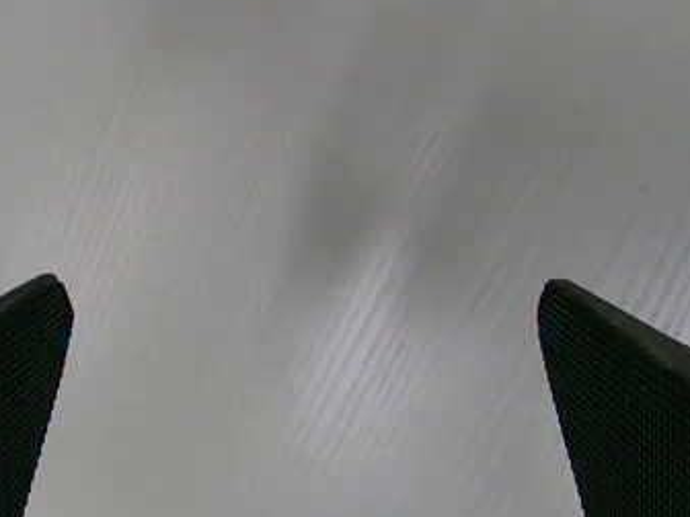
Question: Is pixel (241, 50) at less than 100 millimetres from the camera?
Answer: No

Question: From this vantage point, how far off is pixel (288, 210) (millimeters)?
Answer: 303 millimetres

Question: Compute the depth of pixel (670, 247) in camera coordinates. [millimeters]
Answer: 282 millimetres

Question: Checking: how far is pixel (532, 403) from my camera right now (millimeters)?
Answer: 297 millimetres

